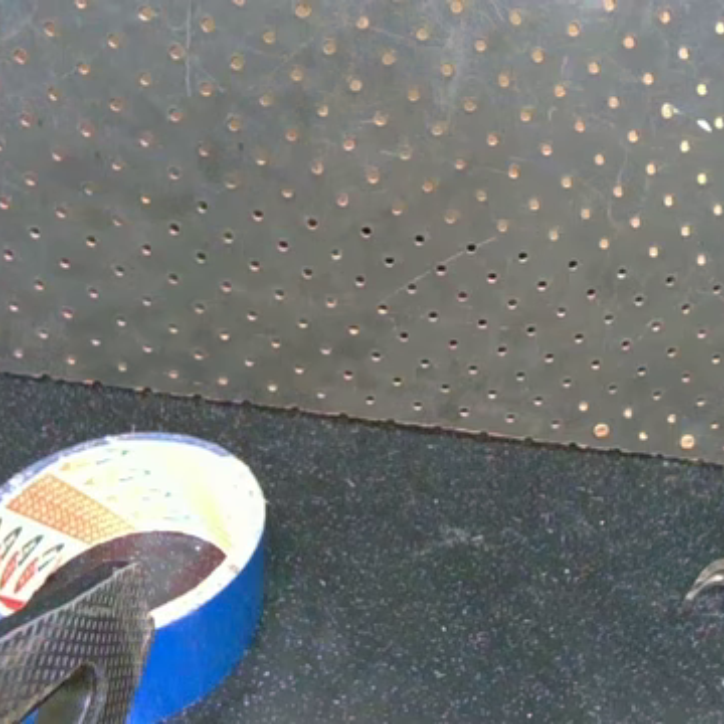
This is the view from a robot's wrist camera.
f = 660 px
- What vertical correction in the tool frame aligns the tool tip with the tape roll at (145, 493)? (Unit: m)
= down 0.089
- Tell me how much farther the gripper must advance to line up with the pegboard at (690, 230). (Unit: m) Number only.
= 0.249
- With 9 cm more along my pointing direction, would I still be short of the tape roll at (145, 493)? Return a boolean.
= True
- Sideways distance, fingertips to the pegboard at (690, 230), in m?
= right 0.113
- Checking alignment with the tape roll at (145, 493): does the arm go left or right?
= left
